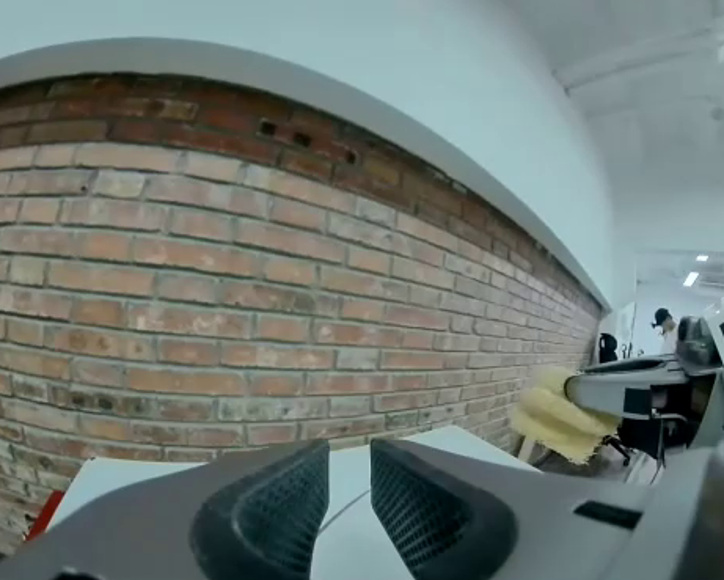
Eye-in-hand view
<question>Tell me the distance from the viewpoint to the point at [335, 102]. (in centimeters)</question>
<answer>42.2 centimeters</answer>
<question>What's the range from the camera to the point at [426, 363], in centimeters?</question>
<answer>64.3 centimeters</answer>
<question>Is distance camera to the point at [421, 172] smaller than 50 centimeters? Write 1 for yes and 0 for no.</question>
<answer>0</answer>
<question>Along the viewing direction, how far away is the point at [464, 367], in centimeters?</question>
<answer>73.1 centimeters</answer>
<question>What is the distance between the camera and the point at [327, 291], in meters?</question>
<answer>0.500 meters</answer>
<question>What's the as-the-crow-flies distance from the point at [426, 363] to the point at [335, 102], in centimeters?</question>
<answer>66.8 centimeters</answer>
